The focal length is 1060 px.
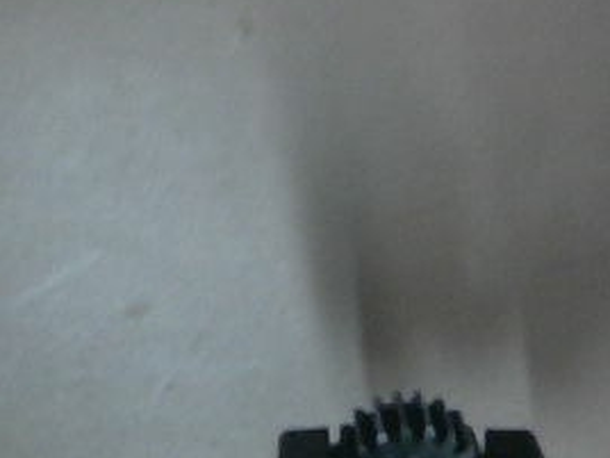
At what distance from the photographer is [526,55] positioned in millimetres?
180

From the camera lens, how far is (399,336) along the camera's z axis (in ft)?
0.63

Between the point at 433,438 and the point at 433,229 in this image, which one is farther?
the point at 433,229

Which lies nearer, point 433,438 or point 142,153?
point 433,438

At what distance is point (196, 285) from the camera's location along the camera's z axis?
0.638 ft

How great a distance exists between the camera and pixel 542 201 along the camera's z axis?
0.19 m

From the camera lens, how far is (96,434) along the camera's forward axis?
7.93 inches

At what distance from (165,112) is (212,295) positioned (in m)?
0.03

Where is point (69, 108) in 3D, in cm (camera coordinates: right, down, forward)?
(-4.2, -2.2, 19.0)

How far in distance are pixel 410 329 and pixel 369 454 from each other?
0.140 feet

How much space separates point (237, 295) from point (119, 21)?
53mm

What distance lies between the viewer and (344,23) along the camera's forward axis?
0.18 metres

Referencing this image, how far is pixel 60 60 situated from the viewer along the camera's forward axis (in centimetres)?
18.8

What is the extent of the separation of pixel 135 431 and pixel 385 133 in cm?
7.2

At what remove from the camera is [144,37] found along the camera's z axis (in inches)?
7.31

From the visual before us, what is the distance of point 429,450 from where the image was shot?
15.1cm

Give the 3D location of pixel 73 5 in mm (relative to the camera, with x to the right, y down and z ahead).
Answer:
(-41, -39, 185)

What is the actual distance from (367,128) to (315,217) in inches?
0.73

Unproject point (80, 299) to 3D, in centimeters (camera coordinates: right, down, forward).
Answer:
(-4.1, 1.3, 19.7)

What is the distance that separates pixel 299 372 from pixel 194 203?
3.6 cm
